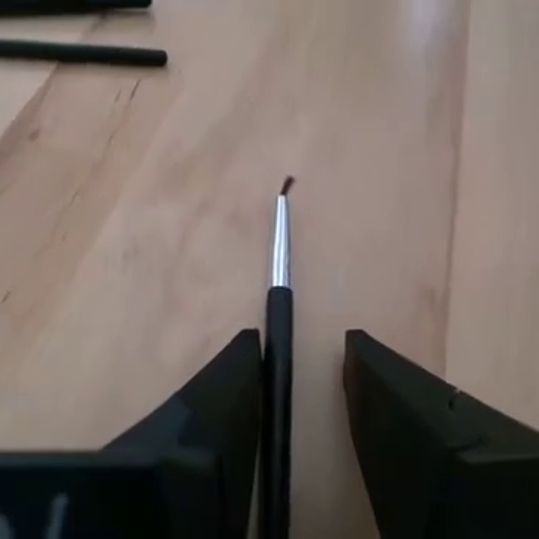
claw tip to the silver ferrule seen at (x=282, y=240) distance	1.1in
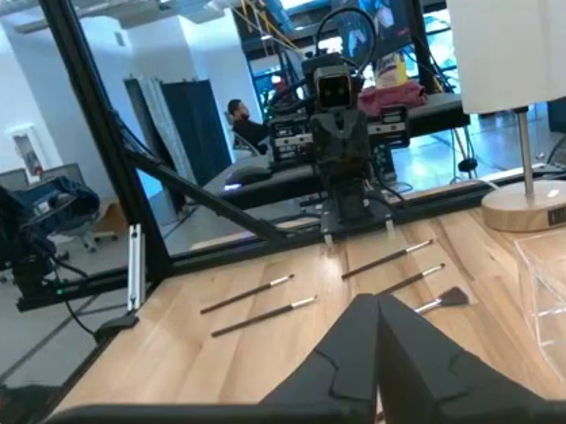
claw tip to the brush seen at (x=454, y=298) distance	15.5in
